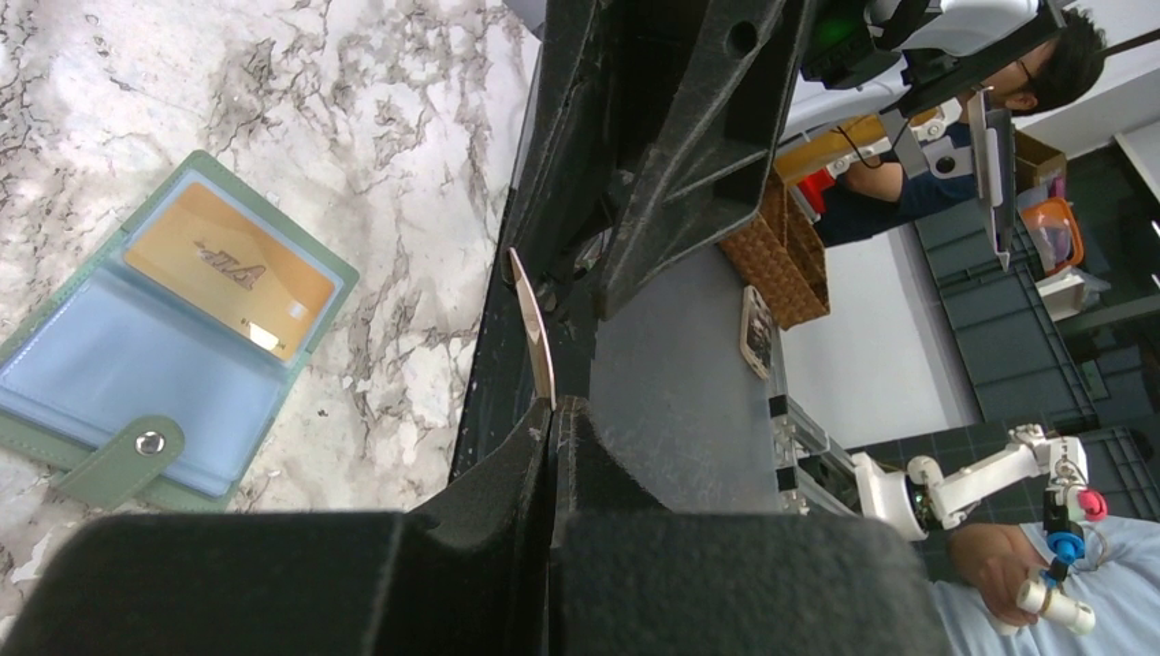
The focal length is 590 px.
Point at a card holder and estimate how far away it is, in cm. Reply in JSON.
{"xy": [134, 361], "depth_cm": 25.6}
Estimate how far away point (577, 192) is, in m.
0.19
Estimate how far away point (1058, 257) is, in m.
2.21
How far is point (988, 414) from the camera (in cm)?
216.7
